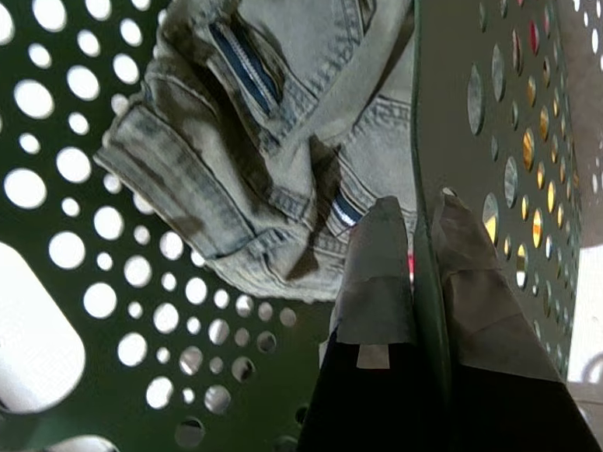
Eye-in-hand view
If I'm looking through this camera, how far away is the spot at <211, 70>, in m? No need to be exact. It's 0.34 m away.
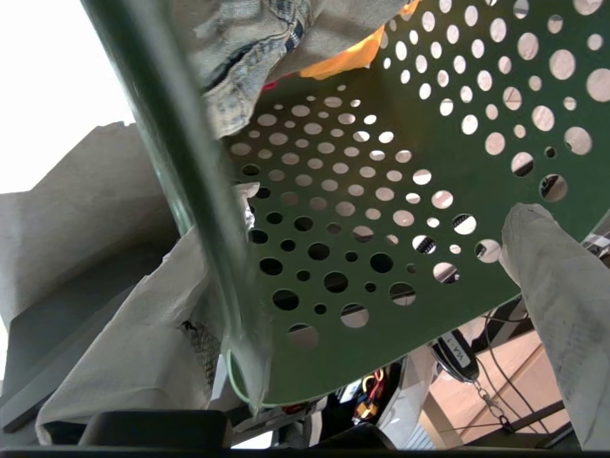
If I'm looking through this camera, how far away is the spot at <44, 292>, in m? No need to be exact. It's 0.50 m away.
